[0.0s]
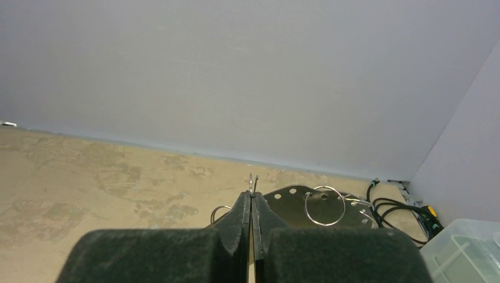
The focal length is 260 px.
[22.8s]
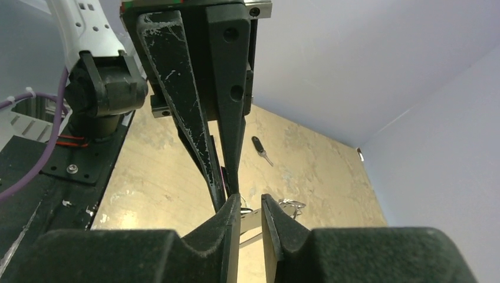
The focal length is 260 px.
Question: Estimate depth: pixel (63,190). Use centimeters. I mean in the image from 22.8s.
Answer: Close to 34.5 centimetres.

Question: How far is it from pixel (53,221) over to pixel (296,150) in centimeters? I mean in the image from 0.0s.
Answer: Approximately 55.4 centimetres.

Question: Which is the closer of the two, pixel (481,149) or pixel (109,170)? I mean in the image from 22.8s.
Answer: Pixel (109,170), by the look of it.

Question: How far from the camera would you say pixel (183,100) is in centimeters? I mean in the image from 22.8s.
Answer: Maybe 14.1 centimetres.

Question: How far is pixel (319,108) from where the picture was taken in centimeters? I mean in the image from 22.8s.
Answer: It's 79.3 centimetres away.

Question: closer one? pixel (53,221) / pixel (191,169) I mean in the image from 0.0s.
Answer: Looks like pixel (53,221).

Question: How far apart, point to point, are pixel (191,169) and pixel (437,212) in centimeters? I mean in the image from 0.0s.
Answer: Straight line: 61.7 centimetres.

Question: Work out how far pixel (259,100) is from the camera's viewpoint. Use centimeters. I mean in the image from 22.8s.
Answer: 75.8 centimetres or so.

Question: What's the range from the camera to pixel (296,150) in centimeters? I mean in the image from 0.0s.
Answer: Close to 70.2 centimetres.

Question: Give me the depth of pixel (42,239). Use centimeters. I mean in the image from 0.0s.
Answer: Roughly 43.6 centimetres.

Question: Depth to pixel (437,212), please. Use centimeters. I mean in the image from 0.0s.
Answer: Roughly 62.0 centimetres.

